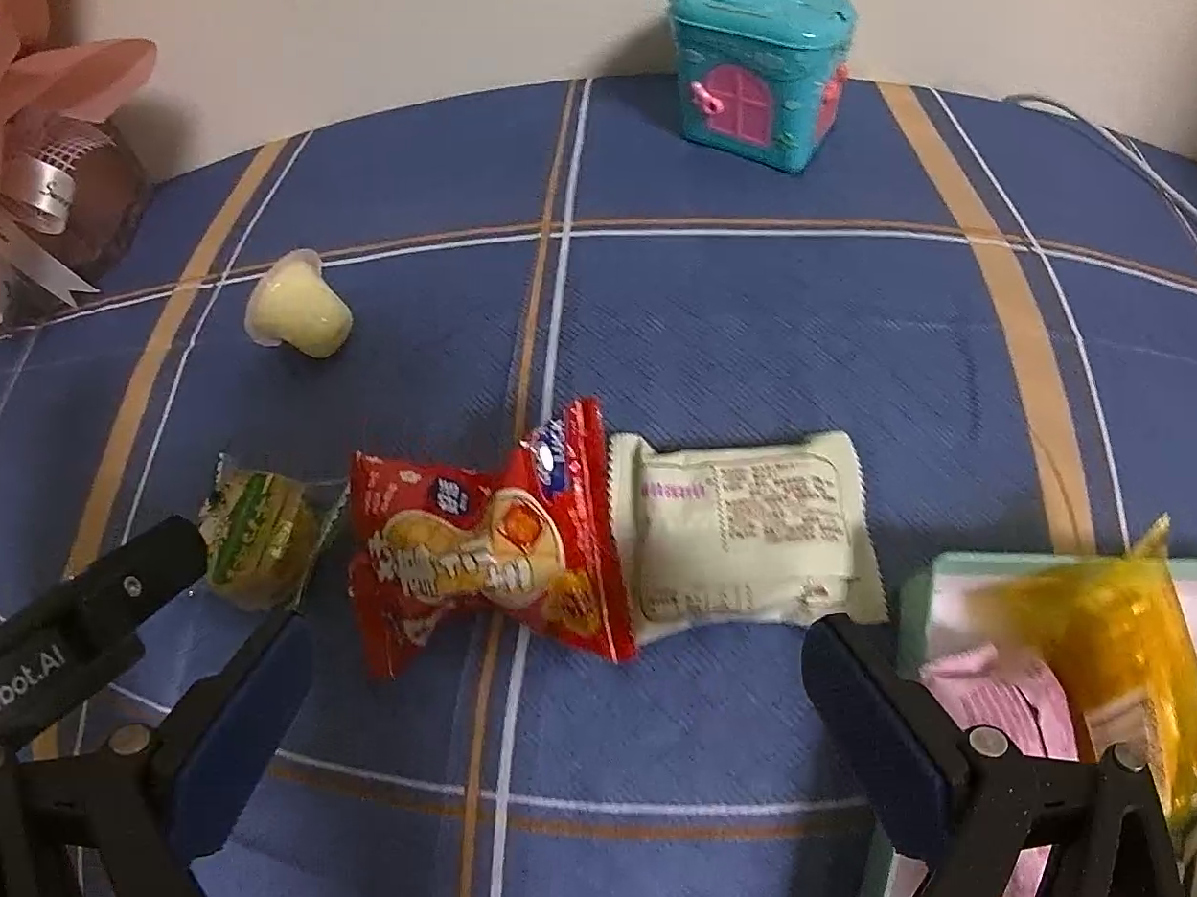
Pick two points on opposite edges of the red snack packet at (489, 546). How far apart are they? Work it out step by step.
True size ≈ 7.6 cm
Endpoints: (351, 566), (611, 529)
Size in the image = sqrt((611 - 351)^2 + (566 - 529)^2) = 263 px
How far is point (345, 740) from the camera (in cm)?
16.8
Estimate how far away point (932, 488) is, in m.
0.17
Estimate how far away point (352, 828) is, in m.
0.15
